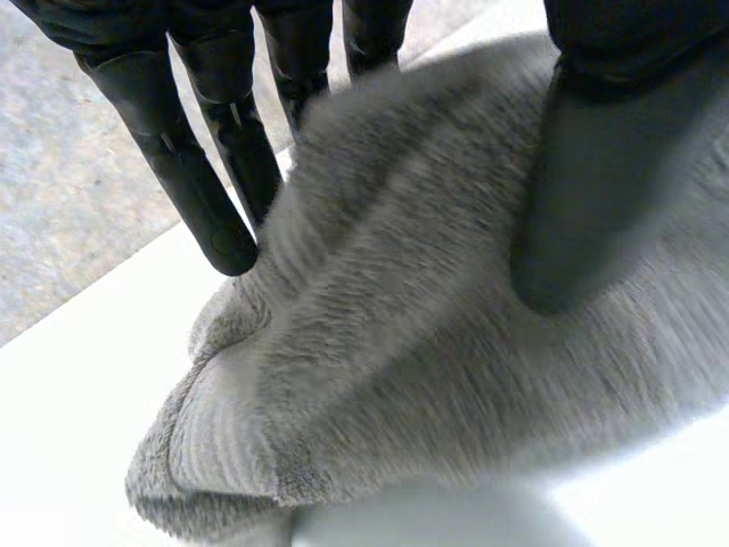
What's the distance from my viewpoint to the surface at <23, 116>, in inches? 20.1 in
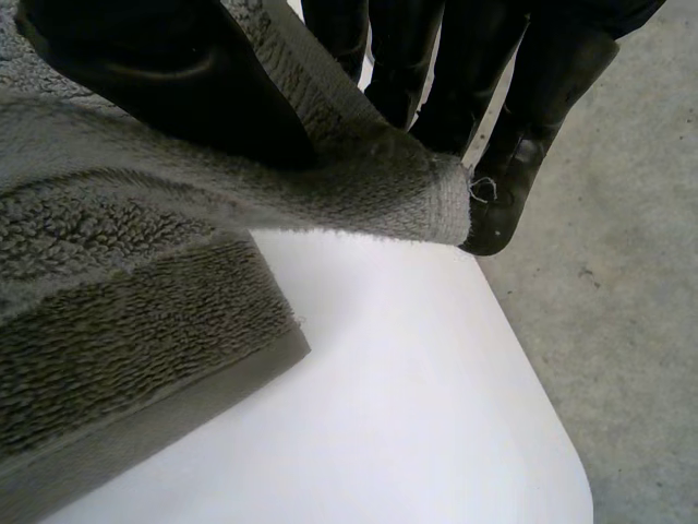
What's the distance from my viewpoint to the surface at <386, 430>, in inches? 9.5 in
